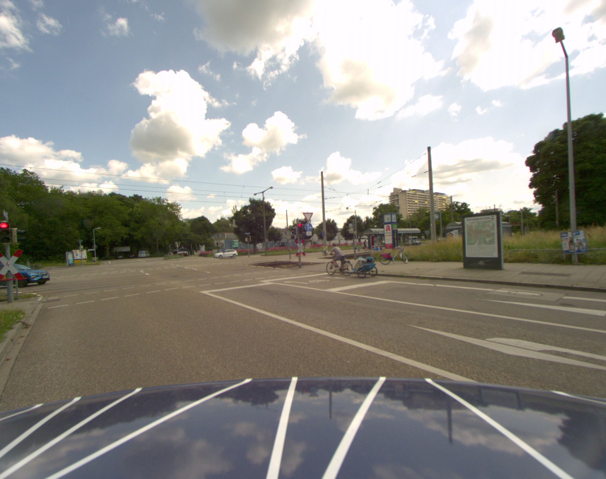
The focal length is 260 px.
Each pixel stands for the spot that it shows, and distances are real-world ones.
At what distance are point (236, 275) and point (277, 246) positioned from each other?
5544 cm

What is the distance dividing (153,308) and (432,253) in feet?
49.2

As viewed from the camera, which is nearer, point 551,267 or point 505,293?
point 505,293

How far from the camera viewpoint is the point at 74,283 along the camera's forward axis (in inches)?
646

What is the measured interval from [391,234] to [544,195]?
137ft

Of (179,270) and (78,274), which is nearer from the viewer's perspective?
(179,270)

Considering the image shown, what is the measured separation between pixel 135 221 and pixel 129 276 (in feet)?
209

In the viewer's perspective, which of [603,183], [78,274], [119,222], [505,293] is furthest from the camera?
[119,222]

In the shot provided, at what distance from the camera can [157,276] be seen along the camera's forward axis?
18338 mm

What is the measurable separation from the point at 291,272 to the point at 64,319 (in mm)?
11597

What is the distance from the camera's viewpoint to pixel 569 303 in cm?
638

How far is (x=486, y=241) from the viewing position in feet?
35.8

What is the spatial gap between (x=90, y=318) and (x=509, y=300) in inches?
449

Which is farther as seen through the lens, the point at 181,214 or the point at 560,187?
the point at 181,214

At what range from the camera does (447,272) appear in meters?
12.0

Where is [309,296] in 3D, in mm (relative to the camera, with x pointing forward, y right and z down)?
(8267, 198, 1833)

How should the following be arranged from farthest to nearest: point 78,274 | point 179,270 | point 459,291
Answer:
point 78,274, point 179,270, point 459,291

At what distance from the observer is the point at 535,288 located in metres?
7.90

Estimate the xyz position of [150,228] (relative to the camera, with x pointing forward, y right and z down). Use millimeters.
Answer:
(69284, -41466, -2782)

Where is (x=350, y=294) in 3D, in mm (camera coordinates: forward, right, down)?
(8484, 1514, 1794)

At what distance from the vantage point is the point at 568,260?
433 inches

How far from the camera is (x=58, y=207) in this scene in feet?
190

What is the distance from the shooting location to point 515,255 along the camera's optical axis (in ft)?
41.8
